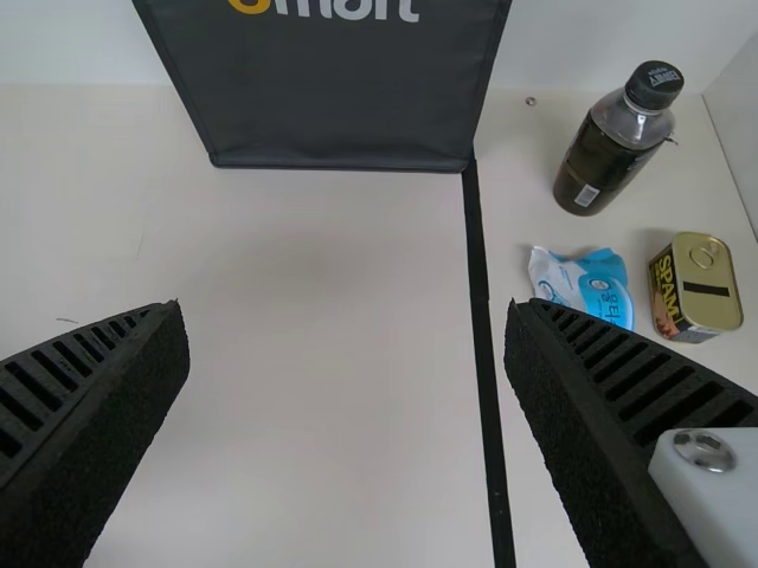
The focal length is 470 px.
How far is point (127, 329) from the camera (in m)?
0.10
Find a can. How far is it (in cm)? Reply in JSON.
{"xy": [693, 283], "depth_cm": 43.1}
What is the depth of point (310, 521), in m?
0.39
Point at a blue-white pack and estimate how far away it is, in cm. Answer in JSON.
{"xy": [588, 284], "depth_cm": 41.3}
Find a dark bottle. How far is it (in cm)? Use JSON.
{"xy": [628, 124], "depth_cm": 40.1}
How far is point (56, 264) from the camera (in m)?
0.48
